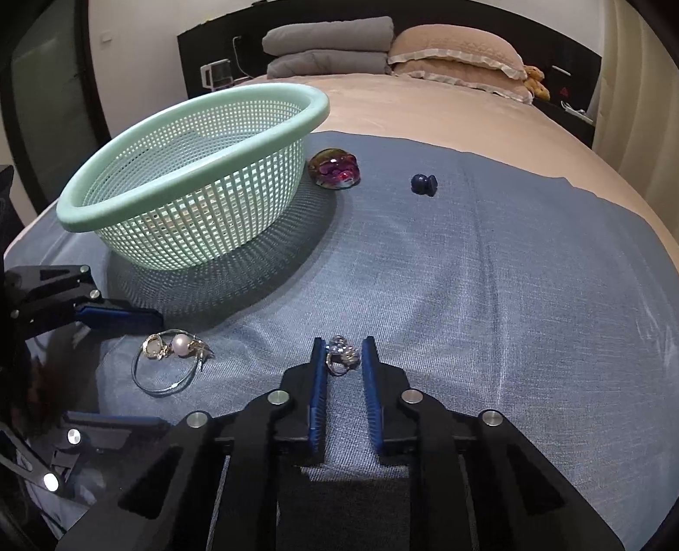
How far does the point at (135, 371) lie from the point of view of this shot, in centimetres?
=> ~10.4cm.
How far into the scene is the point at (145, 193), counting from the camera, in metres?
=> ~0.084m.
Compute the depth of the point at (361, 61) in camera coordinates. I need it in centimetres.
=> ~92.0cm.
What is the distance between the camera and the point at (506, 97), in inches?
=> ~31.4in.
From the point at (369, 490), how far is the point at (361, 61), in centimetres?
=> ~135.4cm.
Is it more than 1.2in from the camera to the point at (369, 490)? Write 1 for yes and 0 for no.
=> 1
